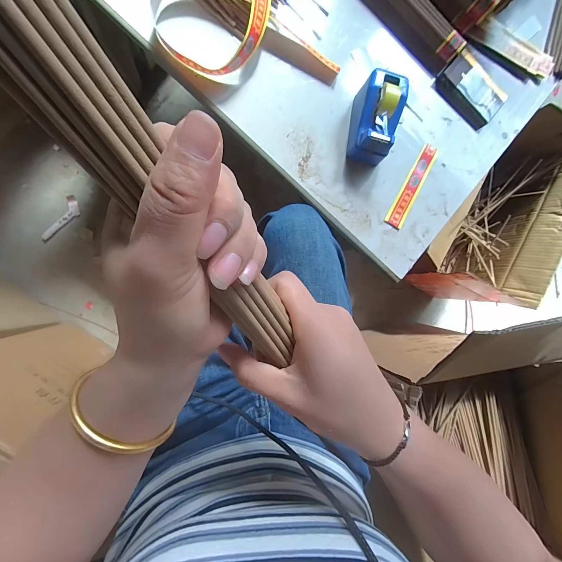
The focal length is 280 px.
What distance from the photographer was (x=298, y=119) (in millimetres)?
388

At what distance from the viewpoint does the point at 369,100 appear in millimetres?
356

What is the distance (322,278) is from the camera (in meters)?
0.37

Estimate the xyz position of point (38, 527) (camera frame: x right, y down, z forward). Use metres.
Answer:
(-0.143, 0.145, 0.165)

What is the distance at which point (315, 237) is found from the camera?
0.37 meters

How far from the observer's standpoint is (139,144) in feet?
0.32

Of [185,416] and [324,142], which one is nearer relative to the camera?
[185,416]

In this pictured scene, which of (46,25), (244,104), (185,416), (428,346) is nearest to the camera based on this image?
(46,25)

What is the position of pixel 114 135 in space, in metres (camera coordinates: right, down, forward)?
(-0.055, -0.048, 0.092)

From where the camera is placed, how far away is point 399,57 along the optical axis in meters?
0.41

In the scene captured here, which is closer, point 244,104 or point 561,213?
point 244,104

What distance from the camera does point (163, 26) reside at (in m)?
0.35

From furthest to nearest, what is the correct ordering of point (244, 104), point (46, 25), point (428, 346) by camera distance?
point (428, 346) > point (244, 104) > point (46, 25)

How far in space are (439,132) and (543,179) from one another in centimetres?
51.7

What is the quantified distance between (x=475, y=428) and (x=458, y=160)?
0.51 meters

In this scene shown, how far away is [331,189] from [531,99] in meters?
0.36

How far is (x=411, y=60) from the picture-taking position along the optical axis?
410mm

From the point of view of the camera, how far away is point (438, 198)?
0.42 meters

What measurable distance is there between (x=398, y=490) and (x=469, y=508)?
1.92 inches

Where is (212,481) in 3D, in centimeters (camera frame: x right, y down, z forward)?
(-7.2, 21.0, 29.3)

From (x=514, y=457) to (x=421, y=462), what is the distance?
55.8 centimetres

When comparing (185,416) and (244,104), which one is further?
(244,104)

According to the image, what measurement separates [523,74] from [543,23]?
0.297ft
